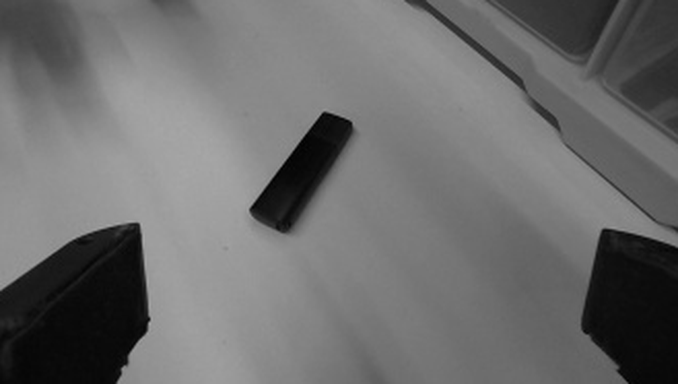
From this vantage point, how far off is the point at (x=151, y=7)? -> around 283 millimetres
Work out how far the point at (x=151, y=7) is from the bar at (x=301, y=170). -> around 174 millimetres
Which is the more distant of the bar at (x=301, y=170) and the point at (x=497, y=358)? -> the bar at (x=301, y=170)
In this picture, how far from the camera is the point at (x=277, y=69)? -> around 242 millimetres
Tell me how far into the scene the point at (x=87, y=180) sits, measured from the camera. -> around 211 millimetres
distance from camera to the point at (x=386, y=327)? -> around 164 millimetres
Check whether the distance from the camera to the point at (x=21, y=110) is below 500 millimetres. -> yep
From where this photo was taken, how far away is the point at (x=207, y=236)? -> around 190 millimetres
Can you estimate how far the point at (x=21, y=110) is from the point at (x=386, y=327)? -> around 228 millimetres
